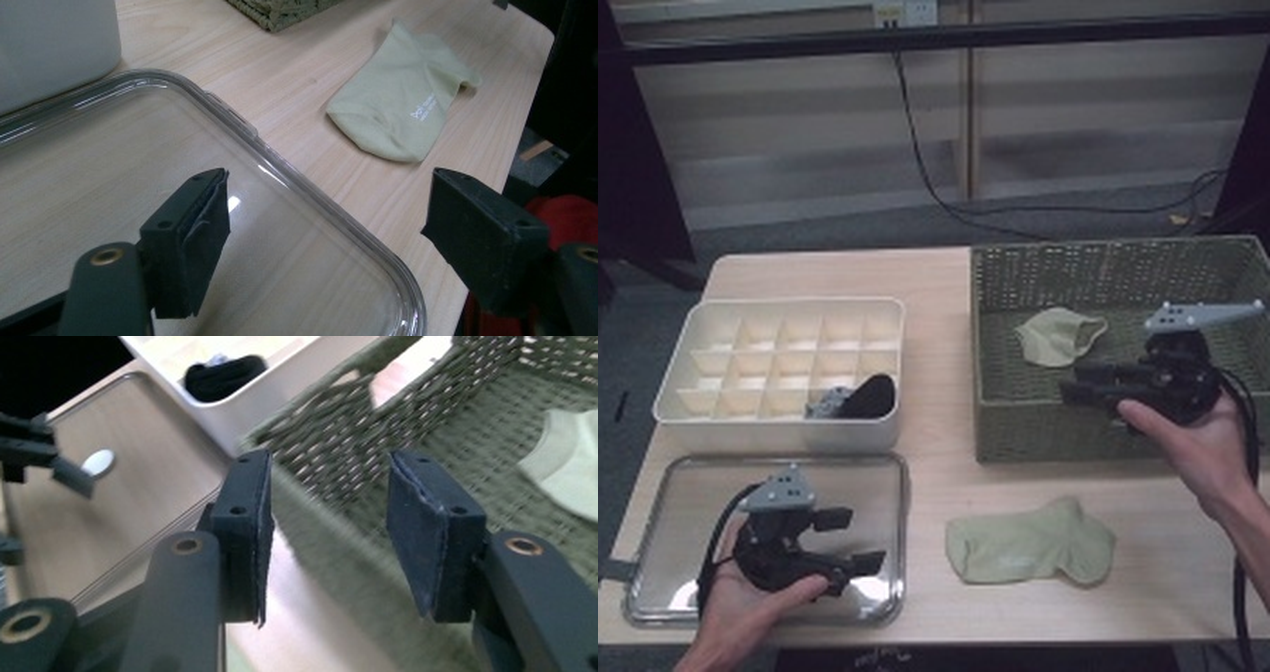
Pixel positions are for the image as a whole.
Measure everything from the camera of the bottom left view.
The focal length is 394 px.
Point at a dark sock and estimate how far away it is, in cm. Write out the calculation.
Location: (224, 376)
Endpoints: (186, 390), (263, 358)
Size in the image = sqrt((263 - 186)^2 + (390 - 358)^2) = 83 px
True size: about 6.8 cm
Distance = focal length * true size / size in the image = 394 * 6.8 / 83 = 32.3 cm
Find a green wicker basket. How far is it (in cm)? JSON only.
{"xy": [347, 411], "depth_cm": 23.0}
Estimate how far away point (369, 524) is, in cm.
27.0
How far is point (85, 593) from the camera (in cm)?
30.6
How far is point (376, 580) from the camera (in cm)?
14.7
